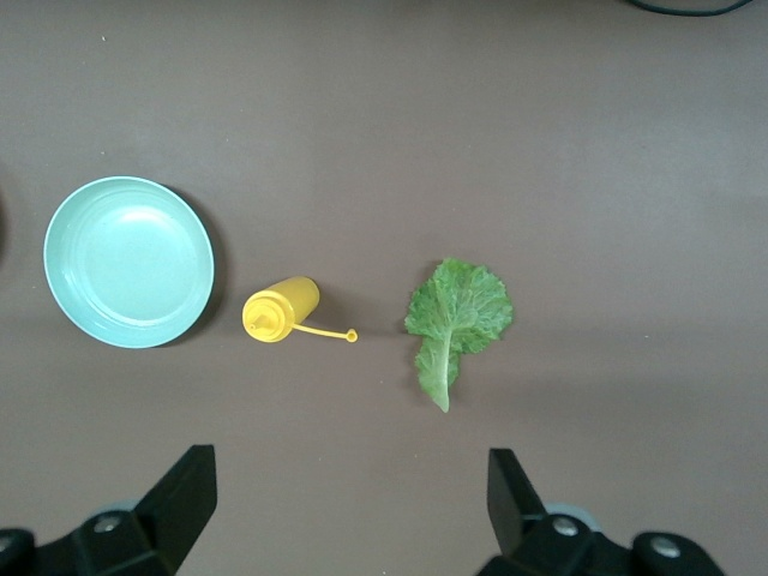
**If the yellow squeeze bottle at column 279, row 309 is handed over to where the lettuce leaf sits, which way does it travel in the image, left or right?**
right

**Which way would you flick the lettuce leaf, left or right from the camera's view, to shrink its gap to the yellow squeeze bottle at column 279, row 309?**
left

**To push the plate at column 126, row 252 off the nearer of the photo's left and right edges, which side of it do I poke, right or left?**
right

